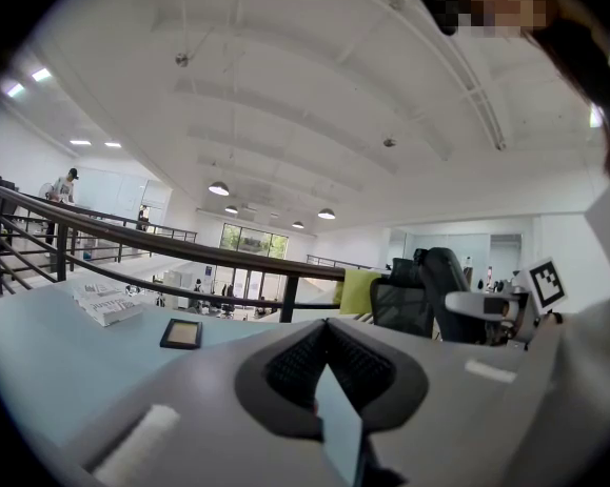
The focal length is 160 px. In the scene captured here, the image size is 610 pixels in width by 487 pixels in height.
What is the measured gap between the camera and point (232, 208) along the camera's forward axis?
17.013ft

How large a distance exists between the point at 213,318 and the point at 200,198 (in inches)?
232.60

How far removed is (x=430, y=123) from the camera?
1737mm

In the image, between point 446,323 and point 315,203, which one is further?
point 315,203

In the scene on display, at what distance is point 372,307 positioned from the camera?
775 mm

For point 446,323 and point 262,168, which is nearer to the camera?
point 446,323

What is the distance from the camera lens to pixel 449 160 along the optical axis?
7.309 ft

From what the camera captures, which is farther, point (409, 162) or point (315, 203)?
point (315, 203)

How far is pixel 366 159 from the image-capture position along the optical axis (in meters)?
3.170

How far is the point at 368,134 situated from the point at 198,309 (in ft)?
22.122

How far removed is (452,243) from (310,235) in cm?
451.5

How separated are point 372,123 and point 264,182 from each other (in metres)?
3.314

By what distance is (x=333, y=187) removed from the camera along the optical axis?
4.491m

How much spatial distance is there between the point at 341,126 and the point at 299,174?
1.855 metres

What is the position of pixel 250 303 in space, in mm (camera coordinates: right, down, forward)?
(-261, 282, 710)

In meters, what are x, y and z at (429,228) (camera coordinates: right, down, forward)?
(3.323, -0.400, 3.530)

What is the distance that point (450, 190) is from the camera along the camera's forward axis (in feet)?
7.550

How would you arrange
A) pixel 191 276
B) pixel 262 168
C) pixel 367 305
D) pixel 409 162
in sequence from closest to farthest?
pixel 367 305, pixel 409 162, pixel 262 168, pixel 191 276

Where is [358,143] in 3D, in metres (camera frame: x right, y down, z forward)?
(1.070, -2.066, 2.821)

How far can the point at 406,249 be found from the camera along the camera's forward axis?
159.74 inches

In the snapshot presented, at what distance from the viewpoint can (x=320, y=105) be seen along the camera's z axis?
2190 millimetres

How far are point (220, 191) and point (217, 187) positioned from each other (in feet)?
0.471

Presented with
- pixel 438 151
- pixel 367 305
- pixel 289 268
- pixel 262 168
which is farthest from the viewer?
pixel 262 168
